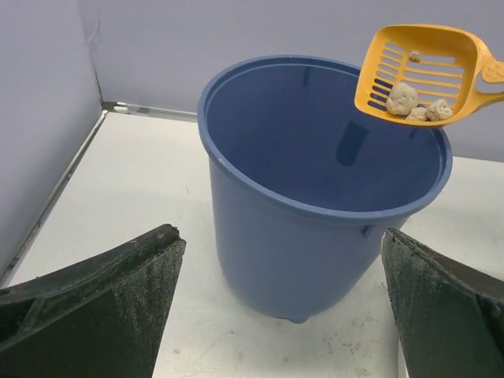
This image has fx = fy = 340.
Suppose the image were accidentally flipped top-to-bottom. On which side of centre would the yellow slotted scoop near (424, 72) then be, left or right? Right.
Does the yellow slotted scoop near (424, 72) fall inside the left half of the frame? No.
